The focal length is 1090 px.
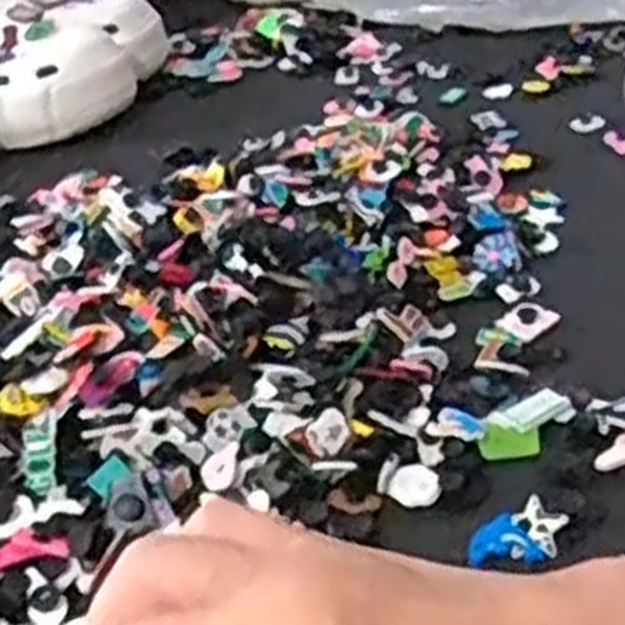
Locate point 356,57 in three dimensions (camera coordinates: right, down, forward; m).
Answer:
(0.042, -0.246, 1.043)

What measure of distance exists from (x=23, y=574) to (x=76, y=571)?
0.022 metres

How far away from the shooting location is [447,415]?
1.750 feet

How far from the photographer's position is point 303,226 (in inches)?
25.52

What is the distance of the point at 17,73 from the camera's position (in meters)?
0.906

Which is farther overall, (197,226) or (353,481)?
(197,226)

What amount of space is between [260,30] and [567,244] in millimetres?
526

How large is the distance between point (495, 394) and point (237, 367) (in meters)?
0.134

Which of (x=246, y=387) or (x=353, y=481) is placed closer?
(x=353, y=481)

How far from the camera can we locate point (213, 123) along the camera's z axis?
96.9cm

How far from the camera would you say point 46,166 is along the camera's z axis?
0.891m

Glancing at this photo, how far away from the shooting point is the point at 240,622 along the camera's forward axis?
9.43 inches

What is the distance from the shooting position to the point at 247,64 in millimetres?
1058

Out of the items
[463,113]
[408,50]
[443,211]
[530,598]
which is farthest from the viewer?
[408,50]

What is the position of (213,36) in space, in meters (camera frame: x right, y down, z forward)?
(-0.103, -0.287, 1.128)

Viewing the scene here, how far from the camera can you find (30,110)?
2.977 feet

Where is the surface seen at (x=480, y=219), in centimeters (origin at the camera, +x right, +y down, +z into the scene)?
(10.7, -5.9, 69.1)

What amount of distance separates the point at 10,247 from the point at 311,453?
318mm

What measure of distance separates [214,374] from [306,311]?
2.75 inches

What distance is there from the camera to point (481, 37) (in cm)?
105.2

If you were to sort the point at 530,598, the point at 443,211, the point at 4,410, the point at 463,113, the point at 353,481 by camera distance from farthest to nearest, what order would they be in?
the point at 463,113
the point at 443,211
the point at 4,410
the point at 353,481
the point at 530,598

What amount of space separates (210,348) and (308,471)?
104 millimetres

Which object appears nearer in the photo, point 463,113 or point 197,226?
point 197,226
